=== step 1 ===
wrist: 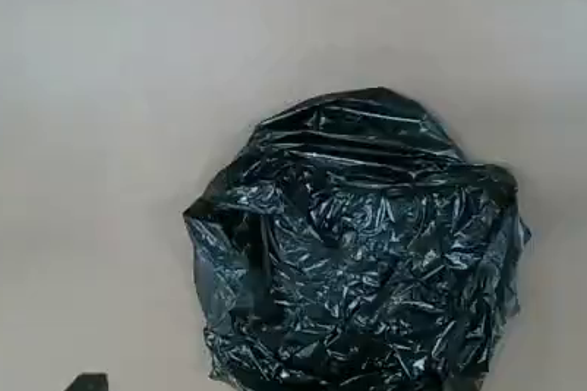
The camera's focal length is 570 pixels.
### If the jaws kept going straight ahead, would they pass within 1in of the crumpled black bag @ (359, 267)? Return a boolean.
false

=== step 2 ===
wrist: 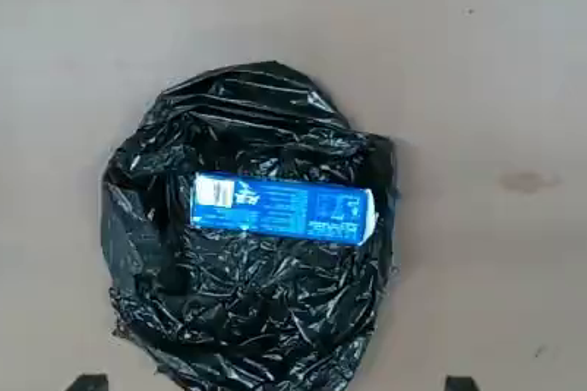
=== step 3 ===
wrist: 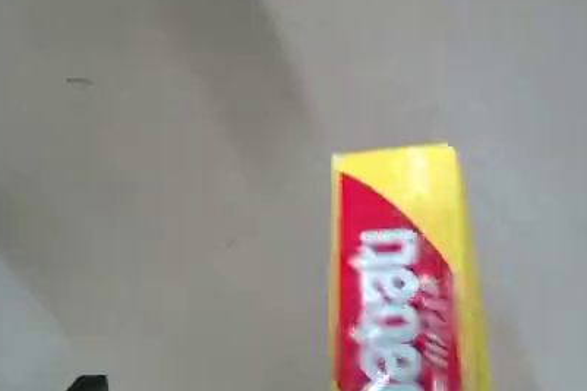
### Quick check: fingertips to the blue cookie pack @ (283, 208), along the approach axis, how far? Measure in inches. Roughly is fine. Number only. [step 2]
16

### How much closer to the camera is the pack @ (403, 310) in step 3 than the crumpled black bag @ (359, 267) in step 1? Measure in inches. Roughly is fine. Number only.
17

